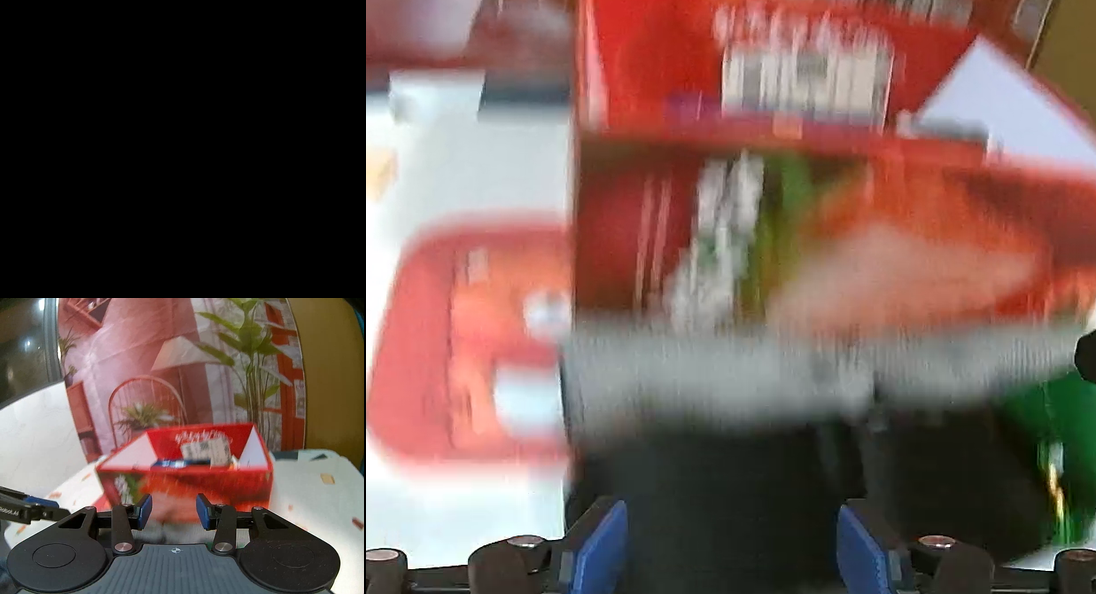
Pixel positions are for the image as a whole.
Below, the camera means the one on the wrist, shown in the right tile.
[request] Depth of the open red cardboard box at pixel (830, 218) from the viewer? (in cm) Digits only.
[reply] 27.6
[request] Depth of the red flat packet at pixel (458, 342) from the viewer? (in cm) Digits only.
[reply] 30.3
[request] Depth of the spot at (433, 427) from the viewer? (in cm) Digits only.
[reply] 26.5
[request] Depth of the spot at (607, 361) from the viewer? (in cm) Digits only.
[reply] 25.6
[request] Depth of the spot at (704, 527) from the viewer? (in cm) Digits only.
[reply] 22.8
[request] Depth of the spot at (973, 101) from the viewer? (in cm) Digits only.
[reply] 45.3
